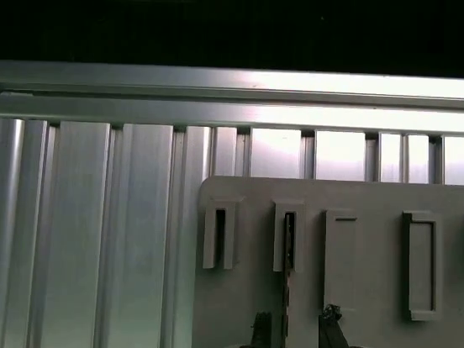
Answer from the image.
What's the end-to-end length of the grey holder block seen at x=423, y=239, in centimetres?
5.9 cm.

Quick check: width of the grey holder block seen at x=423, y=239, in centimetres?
2.0 cm.

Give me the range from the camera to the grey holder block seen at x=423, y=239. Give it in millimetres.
186 mm.

